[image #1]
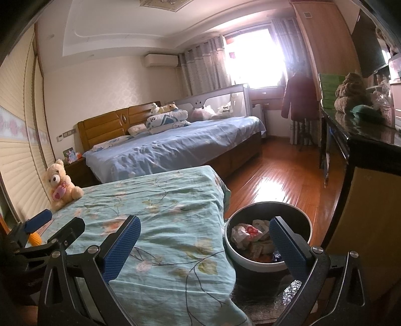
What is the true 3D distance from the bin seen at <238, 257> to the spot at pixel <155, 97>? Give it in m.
~3.42 m
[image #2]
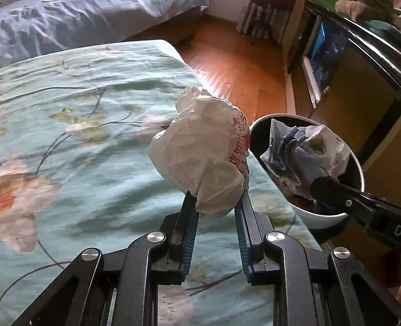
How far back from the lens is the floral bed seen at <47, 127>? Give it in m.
~0.20 m
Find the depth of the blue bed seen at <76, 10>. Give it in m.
~0.48 m
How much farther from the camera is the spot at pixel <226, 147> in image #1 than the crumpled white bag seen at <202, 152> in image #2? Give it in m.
1.17 m
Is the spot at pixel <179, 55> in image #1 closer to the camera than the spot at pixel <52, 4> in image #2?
no
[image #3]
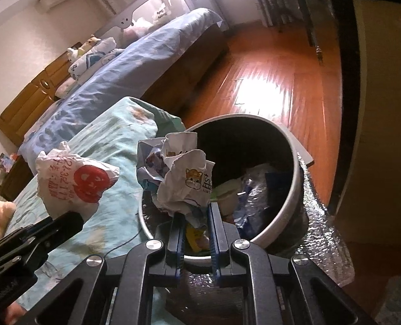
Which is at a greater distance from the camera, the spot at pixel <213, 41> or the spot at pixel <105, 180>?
the spot at pixel <213, 41>
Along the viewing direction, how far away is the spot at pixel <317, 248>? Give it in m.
~0.30 m
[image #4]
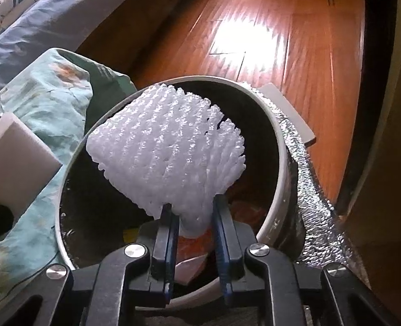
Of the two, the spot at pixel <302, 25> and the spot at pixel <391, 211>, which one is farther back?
the spot at pixel <302, 25>
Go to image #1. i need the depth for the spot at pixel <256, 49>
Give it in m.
~2.04 m
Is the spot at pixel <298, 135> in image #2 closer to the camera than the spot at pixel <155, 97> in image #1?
yes
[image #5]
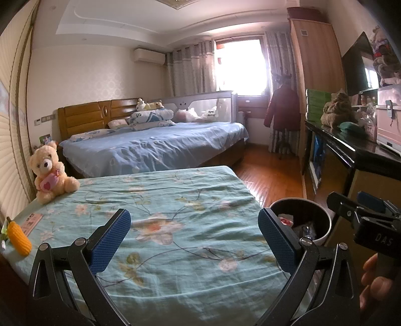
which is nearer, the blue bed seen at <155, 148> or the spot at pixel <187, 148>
the blue bed seen at <155, 148>
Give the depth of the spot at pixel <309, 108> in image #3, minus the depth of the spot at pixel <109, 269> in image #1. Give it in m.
0.74 m
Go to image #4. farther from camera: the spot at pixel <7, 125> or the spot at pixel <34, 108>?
the spot at pixel <34, 108>
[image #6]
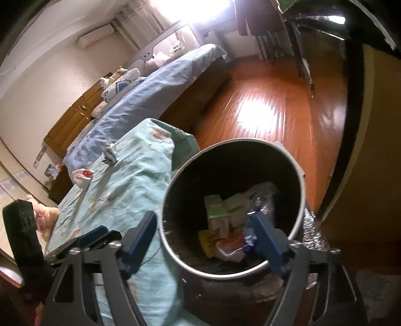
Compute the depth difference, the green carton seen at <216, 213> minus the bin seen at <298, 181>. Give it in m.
~0.09 m
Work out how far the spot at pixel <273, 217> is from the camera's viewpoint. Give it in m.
~0.18 m
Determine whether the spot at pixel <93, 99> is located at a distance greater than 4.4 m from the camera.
no
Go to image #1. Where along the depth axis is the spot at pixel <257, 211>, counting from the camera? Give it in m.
~0.39 m
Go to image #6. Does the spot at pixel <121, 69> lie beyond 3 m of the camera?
no
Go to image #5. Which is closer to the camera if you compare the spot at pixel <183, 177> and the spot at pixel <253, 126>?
the spot at pixel <183, 177>
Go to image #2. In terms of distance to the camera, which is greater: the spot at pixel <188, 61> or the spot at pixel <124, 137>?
the spot at pixel <188, 61>
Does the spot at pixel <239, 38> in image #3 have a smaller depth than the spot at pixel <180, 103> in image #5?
yes
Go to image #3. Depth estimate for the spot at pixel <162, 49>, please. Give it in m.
~0.99 m
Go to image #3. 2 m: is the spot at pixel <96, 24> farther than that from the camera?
yes
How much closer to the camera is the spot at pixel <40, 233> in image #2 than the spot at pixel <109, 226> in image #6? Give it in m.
0.07 m
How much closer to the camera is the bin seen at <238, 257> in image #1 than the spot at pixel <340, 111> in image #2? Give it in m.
0.24 m
